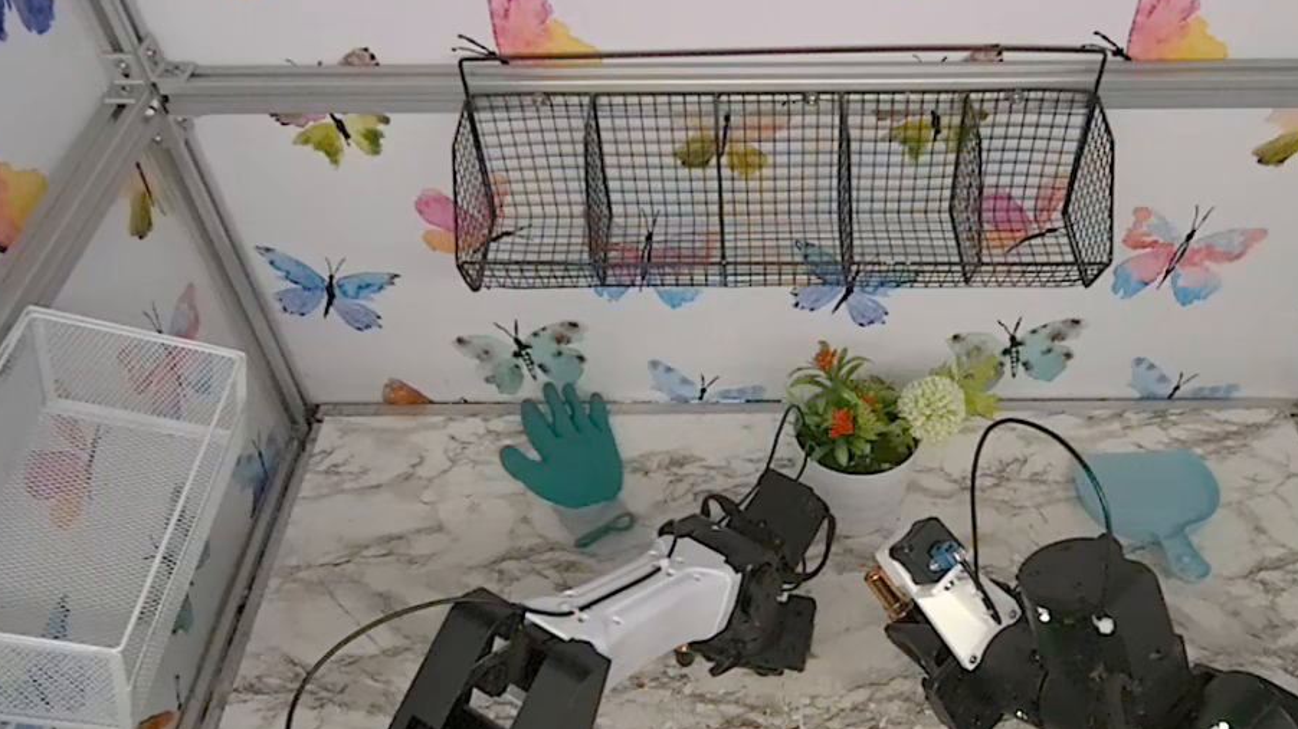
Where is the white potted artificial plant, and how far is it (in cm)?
(833, 399), 100.7 cm
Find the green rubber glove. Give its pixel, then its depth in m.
(576, 470), 1.184 m
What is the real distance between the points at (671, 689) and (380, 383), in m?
0.53
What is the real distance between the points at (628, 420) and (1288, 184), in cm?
72.2
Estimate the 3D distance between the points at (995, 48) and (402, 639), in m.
0.77
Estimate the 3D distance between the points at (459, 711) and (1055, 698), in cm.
33.3
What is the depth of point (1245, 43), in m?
0.95
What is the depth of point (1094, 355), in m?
1.23
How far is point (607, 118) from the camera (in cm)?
96.0
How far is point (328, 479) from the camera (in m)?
1.17
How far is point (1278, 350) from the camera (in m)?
1.21
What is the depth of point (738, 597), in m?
0.75
